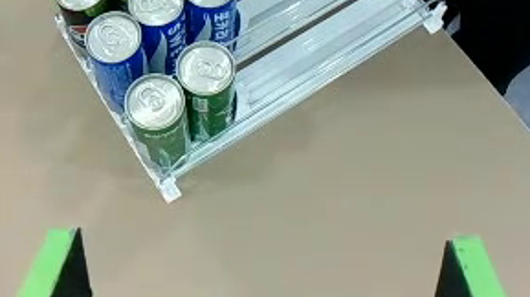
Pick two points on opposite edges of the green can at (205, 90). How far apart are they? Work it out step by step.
Actual size ≈ 4.3 cm
Endpoints: (185, 95), (234, 84)
Size in pixels = √((234 - 185)² + (95 - 84)²) = 50 px
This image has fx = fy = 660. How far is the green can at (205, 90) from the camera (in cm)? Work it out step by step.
Distance = focal length × actual size / size in pixels = 660 × 4.3 / 50 = 56.8 cm
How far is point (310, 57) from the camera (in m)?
0.733
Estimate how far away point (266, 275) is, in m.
0.633
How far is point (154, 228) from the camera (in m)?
0.650
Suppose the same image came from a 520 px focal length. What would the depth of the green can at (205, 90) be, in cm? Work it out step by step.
Distance = focal length × actual size / size in pixels = 520 × 4.3 / 50 = 44.7 cm
